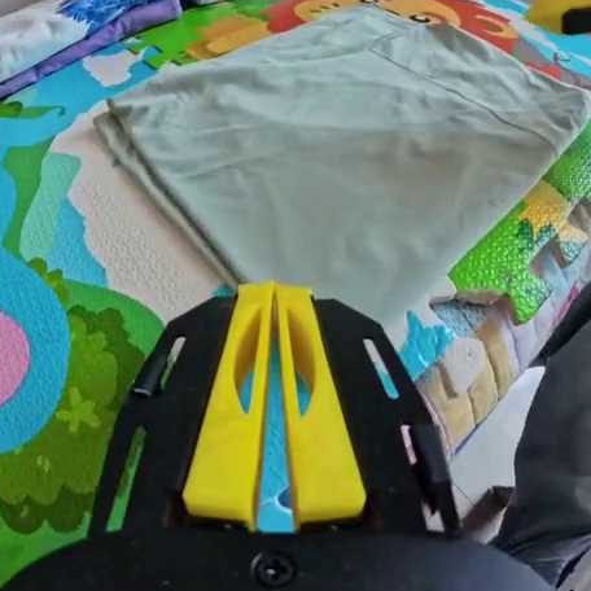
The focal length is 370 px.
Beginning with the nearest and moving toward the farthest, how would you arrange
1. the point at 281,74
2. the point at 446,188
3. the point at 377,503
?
1. the point at 377,503
2. the point at 446,188
3. the point at 281,74

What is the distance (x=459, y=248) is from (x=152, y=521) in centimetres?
30.5

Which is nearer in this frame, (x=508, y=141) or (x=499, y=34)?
(x=508, y=141)

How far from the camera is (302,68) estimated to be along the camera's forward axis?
44.5 cm

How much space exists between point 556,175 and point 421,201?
201 mm

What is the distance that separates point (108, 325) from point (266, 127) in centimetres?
26.4

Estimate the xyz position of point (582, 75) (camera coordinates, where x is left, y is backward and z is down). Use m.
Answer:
(-0.544, -0.480, -0.403)

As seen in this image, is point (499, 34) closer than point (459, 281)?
No

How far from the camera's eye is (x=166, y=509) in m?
0.059

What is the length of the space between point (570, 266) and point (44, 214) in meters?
0.596

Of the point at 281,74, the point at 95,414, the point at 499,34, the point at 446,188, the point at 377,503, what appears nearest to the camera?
the point at 377,503

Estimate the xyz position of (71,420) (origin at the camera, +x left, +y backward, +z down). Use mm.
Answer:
(179, -252, 102)

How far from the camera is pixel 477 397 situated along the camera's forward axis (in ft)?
0.973

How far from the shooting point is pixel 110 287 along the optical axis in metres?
0.309

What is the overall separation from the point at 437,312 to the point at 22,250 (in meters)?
0.424

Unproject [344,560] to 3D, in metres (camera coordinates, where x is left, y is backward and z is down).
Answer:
(-0.008, -0.048, 0.041)

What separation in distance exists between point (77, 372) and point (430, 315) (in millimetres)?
294

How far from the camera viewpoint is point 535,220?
328 millimetres

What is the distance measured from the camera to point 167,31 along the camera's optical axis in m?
0.585

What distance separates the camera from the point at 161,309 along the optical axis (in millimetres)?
297

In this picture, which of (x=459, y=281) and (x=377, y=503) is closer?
(x=377, y=503)

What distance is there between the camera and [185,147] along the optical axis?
374 mm

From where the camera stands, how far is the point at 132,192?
0.364 m
